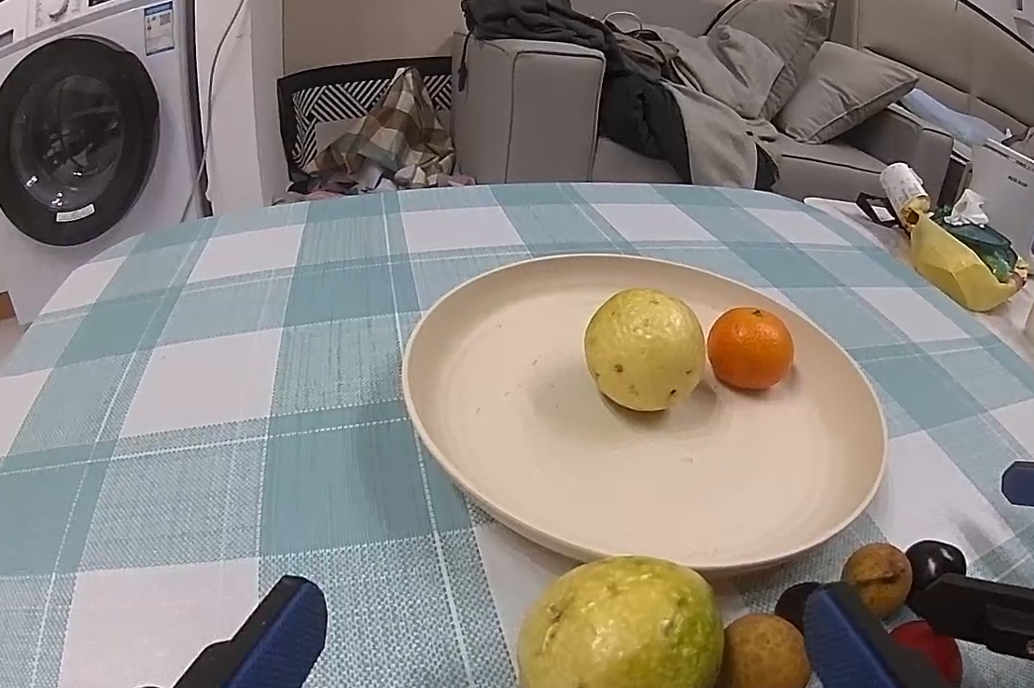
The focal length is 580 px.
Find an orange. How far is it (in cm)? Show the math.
Position in the image: (747, 337)
Opposite edges: (750, 308), (750, 389)
Size in the image = 389 − 308 = 81 px
Real size ≈ 3.6 cm
Depth = focal length × real size / size in the image = 580 × 3.6 / 81 = 25.8 cm
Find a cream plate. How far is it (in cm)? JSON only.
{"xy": [727, 481], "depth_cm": 21.1}
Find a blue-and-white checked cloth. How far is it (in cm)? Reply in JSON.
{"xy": [198, 431], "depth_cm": 20.5}
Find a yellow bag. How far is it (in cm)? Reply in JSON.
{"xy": [940, 258], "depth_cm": 60.5}
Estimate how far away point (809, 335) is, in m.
0.262
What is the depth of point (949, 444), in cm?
24.7
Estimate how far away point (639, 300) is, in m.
0.214
